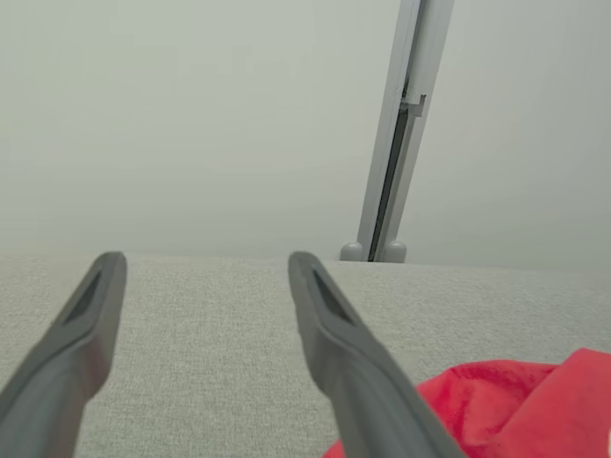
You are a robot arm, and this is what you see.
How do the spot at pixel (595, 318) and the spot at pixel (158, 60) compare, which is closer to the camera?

the spot at pixel (595, 318)

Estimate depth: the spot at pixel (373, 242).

0.899m

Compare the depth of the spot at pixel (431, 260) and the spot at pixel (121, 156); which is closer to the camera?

the spot at pixel (121, 156)

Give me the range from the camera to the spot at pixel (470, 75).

0.773m

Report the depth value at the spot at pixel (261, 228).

0.808m

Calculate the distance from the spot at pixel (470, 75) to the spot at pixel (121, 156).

0.596m

